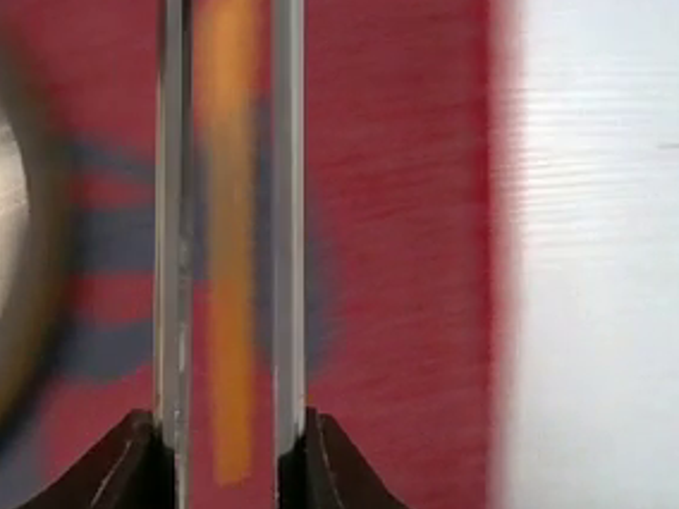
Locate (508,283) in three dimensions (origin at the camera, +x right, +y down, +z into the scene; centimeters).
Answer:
(6.2, 1.1, 35.2)

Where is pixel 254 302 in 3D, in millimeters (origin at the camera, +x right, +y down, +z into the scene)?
(-32, 18, 349)

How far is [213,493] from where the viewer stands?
34.6 cm

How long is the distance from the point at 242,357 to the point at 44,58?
5.41 inches

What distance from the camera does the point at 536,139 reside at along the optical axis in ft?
1.175

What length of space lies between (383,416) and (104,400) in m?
0.106

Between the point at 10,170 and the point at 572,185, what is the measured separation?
208mm

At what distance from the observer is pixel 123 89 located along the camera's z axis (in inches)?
14.02

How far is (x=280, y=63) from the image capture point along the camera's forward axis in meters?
0.355

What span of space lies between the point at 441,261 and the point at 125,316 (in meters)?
0.120

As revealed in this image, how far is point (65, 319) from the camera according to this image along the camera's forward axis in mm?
351

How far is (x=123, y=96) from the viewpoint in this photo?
1.168 ft

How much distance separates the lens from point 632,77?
35.9cm

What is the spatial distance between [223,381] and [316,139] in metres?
0.096

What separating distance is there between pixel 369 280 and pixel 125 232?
0.094 meters

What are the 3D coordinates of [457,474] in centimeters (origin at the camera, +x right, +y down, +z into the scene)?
(4.3, 8.1, 34.1)

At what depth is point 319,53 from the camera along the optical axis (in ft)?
1.163

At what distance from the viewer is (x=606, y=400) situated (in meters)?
0.350
